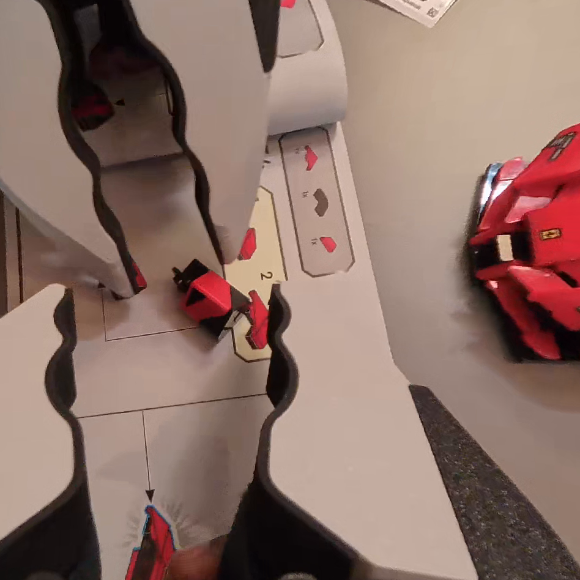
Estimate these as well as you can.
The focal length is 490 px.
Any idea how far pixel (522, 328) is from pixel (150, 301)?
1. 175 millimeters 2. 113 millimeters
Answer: 2.
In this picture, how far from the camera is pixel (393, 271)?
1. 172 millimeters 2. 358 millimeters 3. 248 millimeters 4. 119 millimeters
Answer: 1.
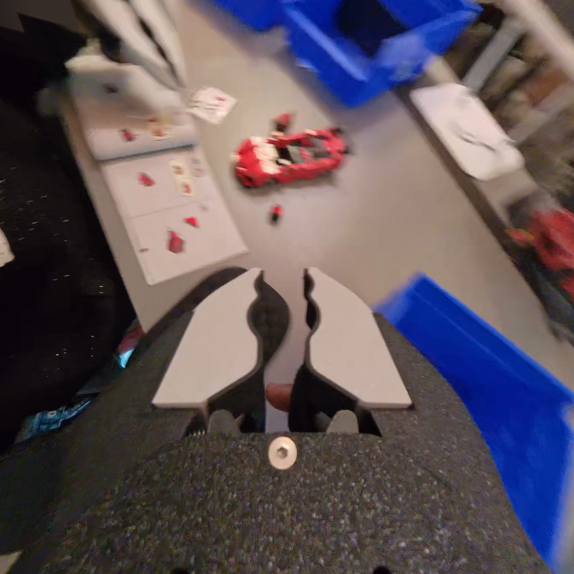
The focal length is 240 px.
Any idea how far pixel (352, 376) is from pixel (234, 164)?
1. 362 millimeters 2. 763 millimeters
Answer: 1.
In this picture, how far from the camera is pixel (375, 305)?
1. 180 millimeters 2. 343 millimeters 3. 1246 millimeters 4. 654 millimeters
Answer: 2.
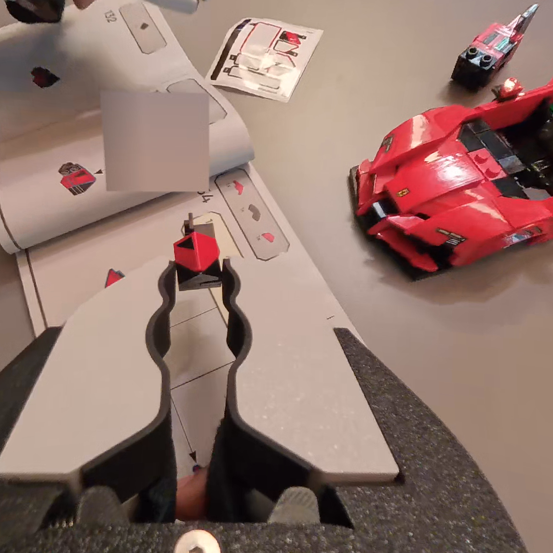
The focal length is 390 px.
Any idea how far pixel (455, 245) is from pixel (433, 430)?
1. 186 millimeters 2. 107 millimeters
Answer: 2.
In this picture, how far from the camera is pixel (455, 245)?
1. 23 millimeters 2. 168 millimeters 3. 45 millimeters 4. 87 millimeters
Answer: 2.
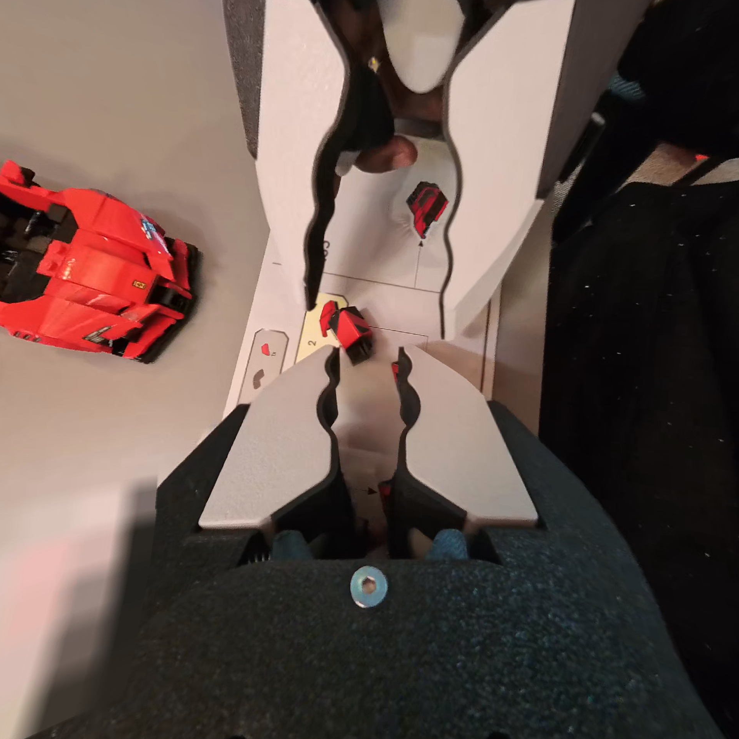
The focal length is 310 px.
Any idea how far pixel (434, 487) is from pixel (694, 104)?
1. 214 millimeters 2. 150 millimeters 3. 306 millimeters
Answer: 3.
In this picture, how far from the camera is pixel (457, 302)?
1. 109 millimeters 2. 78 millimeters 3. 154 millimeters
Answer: 1.
